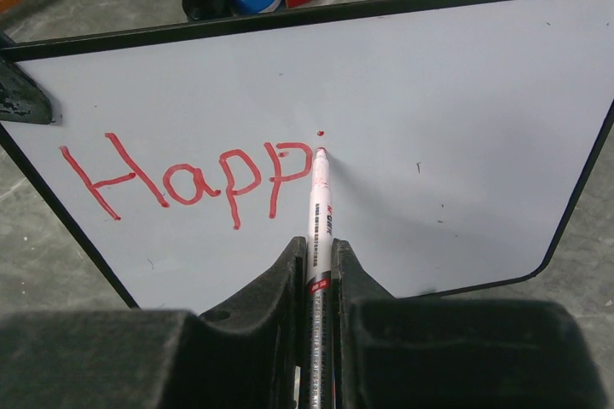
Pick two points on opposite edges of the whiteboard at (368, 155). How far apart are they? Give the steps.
Actual span ≈ 29.3 cm
Edge pixels: (45, 181), (597, 137)
Span in the image = √((597 - 45)² + (181 - 137)²) = 554 px
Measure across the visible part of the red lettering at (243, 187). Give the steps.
Actual span ≈ 1.8 cm
Edge pixels: (226, 191), (259, 184)
Span in the image = √((259 - 226)² + (191 - 184)²) = 34 px
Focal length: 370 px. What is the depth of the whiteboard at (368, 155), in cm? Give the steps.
Depth = focal length × actual span / span in the image = 370 × 29.3 / 554 = 19.6 cm
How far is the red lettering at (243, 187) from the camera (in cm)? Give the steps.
Depth = focal length × actual span / span in the image = 370 × 1.8 / 34 = 19.6 cm
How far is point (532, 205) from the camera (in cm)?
23.5
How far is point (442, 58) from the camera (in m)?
0.166
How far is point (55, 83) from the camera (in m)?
0.151
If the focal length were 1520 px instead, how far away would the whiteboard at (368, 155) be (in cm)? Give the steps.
Depth = focal length × actual span / span in the image = 1520 × 29.3 / 554 = 80.4 cm
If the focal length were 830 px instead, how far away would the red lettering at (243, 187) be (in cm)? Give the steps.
Depth = focal length × actual span / span in the image = 830 × 1.8 / 34 = 43.9 cm
